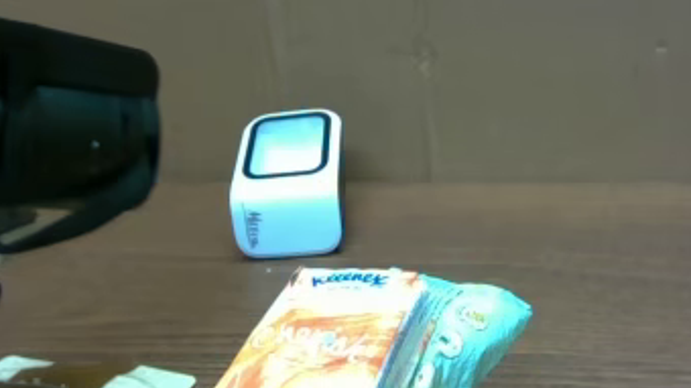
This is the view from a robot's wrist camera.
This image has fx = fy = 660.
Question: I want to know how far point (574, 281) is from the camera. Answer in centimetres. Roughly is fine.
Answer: 46

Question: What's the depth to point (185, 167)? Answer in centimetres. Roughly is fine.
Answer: 75

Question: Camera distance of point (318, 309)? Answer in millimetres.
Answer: 230

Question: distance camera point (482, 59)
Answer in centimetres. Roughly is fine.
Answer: 59

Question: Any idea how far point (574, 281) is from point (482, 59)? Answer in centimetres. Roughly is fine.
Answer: 22

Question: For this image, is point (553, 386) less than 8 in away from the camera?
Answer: no

